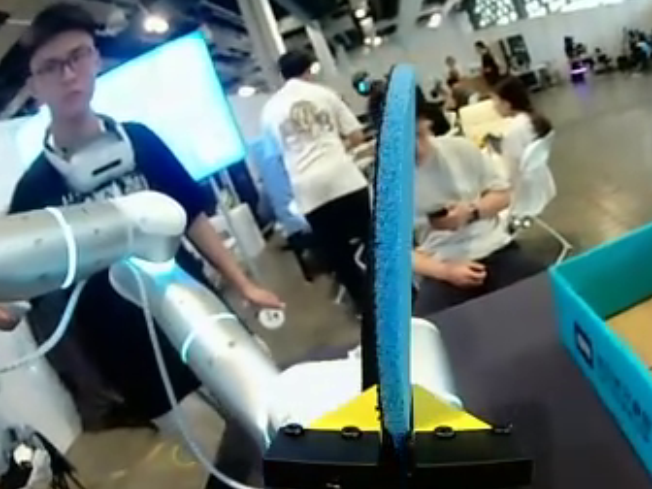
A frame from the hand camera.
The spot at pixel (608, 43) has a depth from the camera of 5.17 m.
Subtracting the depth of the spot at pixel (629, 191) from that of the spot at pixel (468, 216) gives -1.12 m.
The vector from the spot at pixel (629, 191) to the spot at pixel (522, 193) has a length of 1.38 m.
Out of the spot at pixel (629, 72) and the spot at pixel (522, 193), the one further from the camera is the spot at pixel (629, 72).
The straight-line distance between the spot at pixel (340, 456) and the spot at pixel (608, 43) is 7.80 m.
